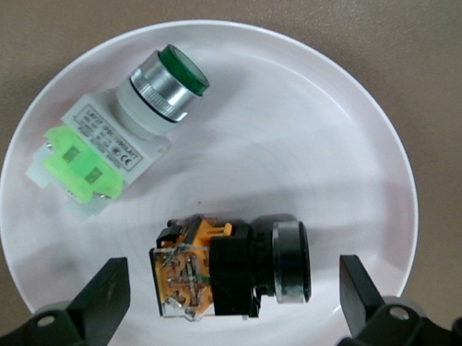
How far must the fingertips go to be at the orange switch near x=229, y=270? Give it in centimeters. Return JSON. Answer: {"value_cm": 1.4}
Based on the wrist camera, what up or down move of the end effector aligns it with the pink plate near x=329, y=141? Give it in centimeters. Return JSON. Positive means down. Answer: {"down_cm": -5.5}
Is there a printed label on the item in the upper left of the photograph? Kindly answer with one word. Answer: Yes
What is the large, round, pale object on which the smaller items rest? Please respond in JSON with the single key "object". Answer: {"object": "plate"}
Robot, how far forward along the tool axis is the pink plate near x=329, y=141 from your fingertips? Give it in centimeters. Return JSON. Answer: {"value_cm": 0.7}
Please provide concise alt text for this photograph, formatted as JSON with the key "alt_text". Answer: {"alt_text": "Two push-button switches, one with green parts and one black and orange, viewed from above with dark gripper fingers at the lower edge."}
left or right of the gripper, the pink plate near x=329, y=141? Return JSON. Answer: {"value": "right"}
